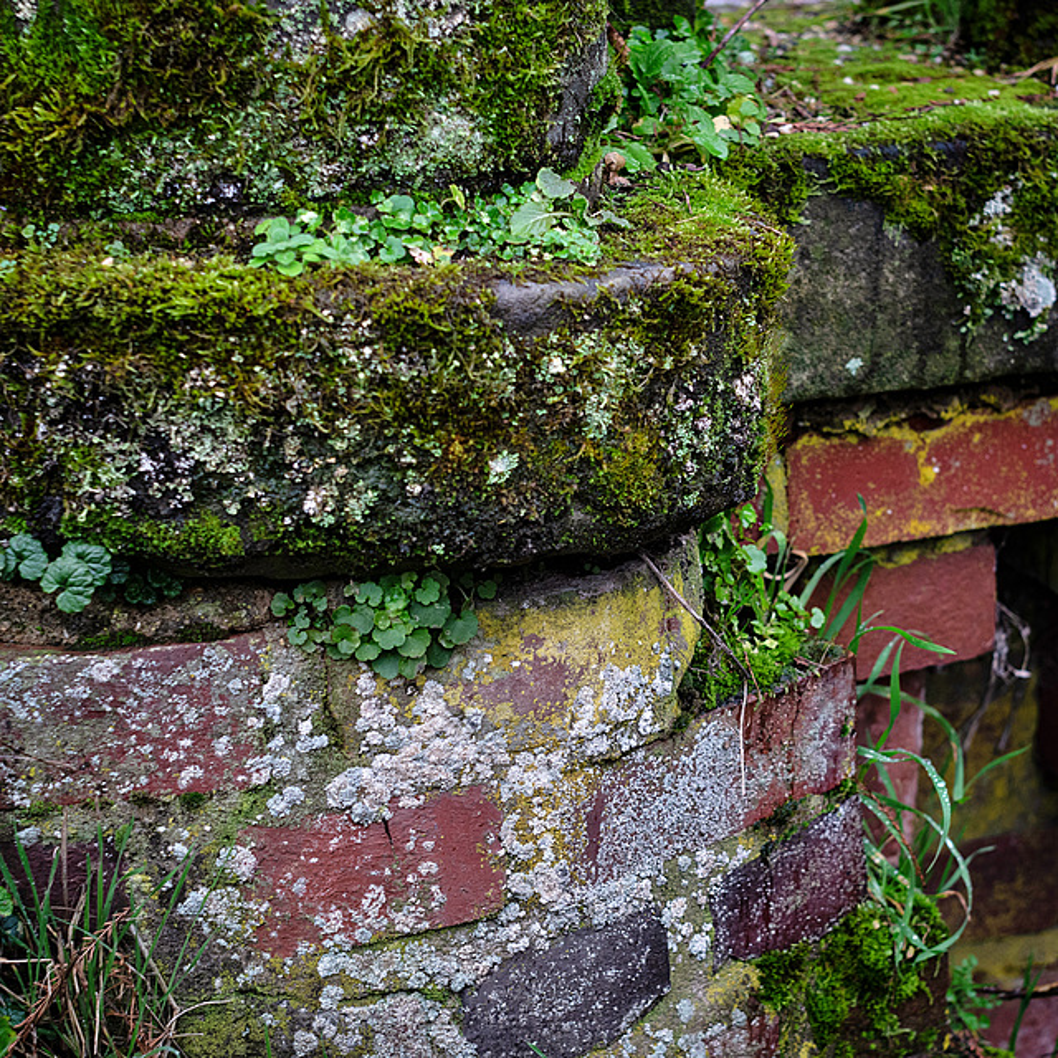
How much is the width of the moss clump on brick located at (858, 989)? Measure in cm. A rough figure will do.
10

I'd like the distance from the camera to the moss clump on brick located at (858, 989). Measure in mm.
770

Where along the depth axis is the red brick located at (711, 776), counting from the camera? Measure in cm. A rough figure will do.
70

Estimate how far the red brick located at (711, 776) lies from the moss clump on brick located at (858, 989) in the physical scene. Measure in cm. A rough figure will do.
17

